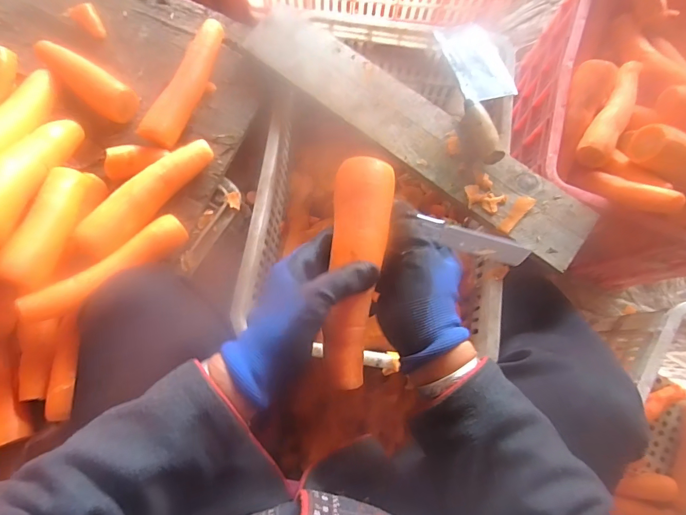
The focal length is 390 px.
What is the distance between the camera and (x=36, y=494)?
238mm

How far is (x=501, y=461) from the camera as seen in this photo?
284 millimetres

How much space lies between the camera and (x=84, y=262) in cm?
45.7

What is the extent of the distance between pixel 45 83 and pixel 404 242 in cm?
55.2

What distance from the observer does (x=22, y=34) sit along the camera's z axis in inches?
22.95

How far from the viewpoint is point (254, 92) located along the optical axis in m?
0.576

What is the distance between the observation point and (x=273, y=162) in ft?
1.820

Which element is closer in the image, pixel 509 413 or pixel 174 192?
pixel 509 413

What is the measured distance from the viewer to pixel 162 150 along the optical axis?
0.527 m

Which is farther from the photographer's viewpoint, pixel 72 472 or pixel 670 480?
pixel 670 480

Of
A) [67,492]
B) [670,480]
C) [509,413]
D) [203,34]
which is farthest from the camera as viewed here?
[670,480]

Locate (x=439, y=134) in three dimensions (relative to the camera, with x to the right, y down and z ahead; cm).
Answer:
(13.6, -17.2, 54.3)

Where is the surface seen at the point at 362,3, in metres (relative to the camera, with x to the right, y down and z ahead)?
(0.036, -0.464, 0.707)

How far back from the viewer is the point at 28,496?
0.777 ft

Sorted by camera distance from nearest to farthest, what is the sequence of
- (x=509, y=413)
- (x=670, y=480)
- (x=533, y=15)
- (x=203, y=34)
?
(x=509, y=413)
(x=203, y=34)
(x=670, y=480)
(x=533, y=15)

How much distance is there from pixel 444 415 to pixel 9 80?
674mm

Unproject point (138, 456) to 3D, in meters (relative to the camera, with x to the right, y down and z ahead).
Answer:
(-0.134, 0.130, 0.253)

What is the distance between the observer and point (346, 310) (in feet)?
1.079

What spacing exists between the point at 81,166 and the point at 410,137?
0.454 meters

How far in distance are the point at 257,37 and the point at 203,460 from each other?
56.0cm

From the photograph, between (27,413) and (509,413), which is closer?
(509,413)

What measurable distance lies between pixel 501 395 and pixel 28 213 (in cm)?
52.0

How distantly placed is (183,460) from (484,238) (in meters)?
0.301
